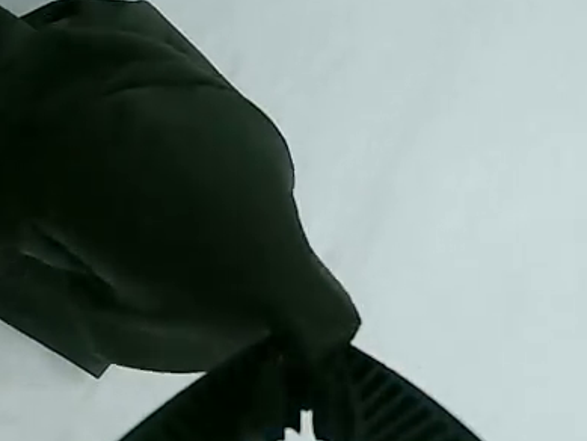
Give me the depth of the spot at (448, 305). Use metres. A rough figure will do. 0.34 m
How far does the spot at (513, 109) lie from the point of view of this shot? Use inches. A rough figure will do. 14 in
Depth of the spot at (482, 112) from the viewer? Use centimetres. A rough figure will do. 36 cm
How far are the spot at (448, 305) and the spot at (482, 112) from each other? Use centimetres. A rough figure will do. 11 cm
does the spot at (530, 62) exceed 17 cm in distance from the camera yep
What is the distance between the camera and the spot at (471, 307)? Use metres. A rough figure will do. 0.34 m
